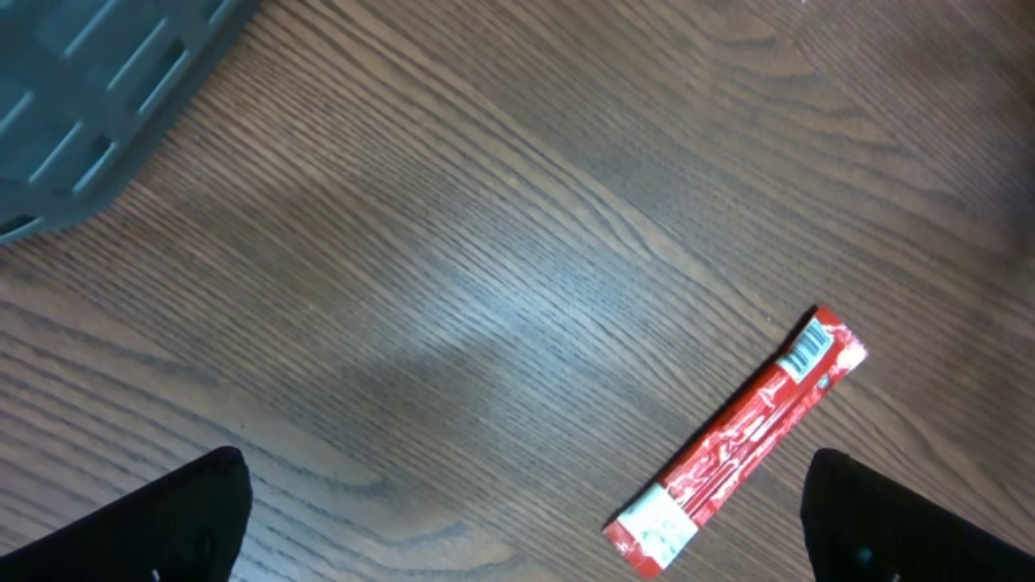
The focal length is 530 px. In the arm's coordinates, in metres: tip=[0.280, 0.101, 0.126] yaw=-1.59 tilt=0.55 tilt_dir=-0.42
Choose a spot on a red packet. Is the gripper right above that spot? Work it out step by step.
Red packet: at (670, 511)
Where the gripper would land: (445, 385)
Offset right in the image ≈ 0.102 m
Offset up in the image ≈ -0.058 m
Image right, in the arm's axes = (cos(yaw), sin(yaw)) = (cos(-1.59), sin(-1.59)) = (-0.019, -1.000)
Image up, in the arm's axes = (-sin(yaw), cos(yaw)) = (1.000, -0.019)
Move = offset right * image right + offset up * image up = 0.102 * (-0.019, -1.000) + (-0.058) * (1.000, -0.019) = (-0.060, -0.101) m
Goal = tip + move = (0.280, 0.101) + (-0.060, -0.101) = (0.220, 0.000) m
Distance to move = sqrt((-0.060)^2 + (-0.101)^2) = 0.117 m
Lined up (within 0.02 m)? 0.117 >= 0.02, so no
